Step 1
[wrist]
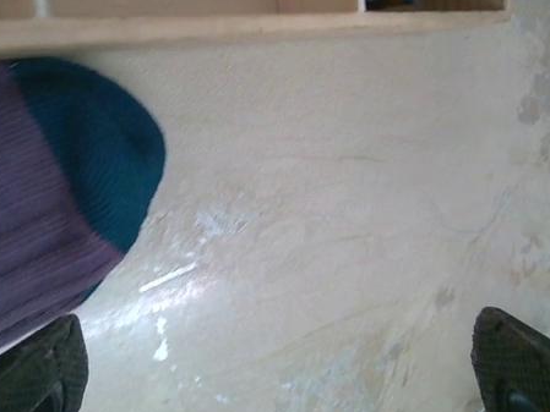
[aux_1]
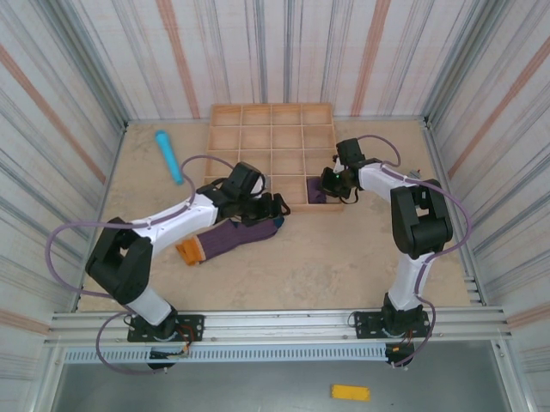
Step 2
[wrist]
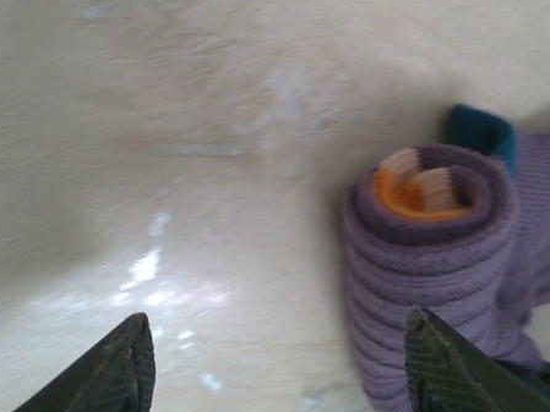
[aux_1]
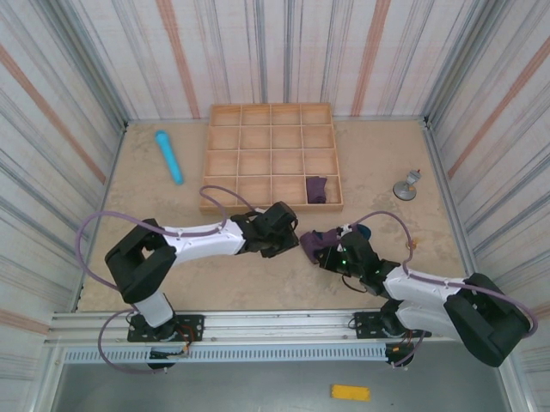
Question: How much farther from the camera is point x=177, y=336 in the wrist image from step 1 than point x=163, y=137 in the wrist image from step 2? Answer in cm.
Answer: 9.3 centimeters

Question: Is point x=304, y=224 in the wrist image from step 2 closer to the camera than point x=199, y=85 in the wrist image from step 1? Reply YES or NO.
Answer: YES

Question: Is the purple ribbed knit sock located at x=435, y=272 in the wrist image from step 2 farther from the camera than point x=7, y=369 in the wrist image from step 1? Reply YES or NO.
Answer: YES

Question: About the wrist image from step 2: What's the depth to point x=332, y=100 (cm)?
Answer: 13.6 centimeters

